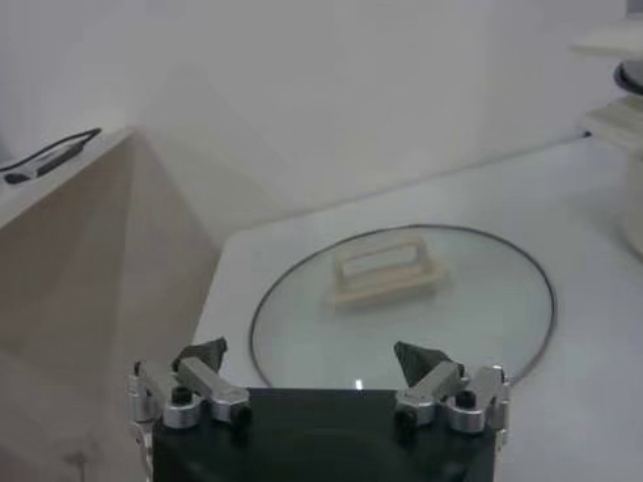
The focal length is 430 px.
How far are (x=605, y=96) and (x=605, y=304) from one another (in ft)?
1.260

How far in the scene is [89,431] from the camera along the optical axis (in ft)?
2.698

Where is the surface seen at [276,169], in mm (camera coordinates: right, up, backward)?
(-65, 102, -619)

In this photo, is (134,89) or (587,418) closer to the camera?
(587,418)

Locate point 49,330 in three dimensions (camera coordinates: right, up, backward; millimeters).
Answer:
(-474, -156, -716)

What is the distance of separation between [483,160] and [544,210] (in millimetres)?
166

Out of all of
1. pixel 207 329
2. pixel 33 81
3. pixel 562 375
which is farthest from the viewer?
pixel 33 81

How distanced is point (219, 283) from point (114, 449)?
57.0 centimetres

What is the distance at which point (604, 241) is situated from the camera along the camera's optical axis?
16.23 inches

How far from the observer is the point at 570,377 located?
0.302 meters

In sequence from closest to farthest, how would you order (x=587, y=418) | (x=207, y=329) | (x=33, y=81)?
(x=587, y=418), (x=207, y=329), (x=33, y=81)

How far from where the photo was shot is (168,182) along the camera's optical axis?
0.618 m

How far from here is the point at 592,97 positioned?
1.962 feet

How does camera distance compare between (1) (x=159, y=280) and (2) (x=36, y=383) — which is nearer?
(1) (x=159, y=280)

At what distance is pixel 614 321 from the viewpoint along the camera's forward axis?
33.2 cm

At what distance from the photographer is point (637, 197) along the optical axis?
1.176 ft

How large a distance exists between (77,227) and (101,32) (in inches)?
11.18

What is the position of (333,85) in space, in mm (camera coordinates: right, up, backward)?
(15, 205, -571)

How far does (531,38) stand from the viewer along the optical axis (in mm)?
559

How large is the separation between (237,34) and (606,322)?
0.496 metres

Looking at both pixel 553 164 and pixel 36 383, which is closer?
pixel 553 164

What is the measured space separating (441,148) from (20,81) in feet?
1.900

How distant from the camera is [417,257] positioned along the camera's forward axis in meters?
0.397
